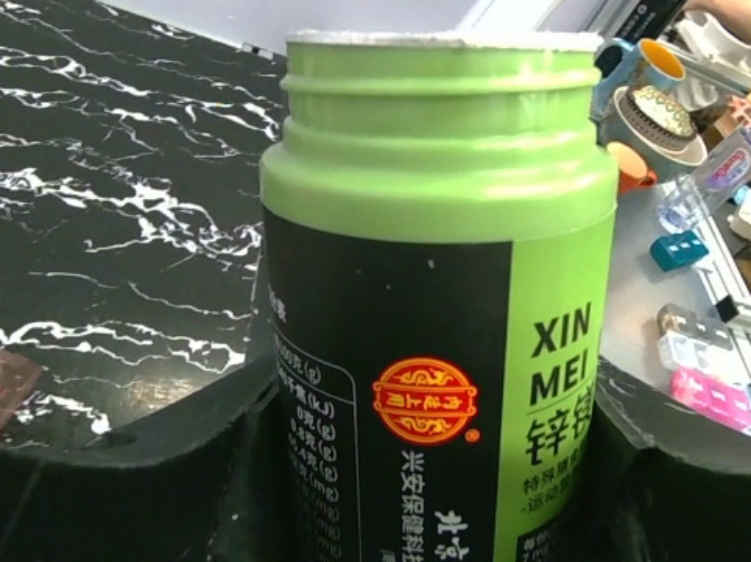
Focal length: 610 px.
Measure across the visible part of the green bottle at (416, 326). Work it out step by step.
Actual size ≈ 4.3 cm
Edges: (276, 326), (600, 326)
Size in pixels = 600 - 276 = 324 px
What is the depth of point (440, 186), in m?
0.065
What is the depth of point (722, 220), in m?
2.789
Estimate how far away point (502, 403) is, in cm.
7.4
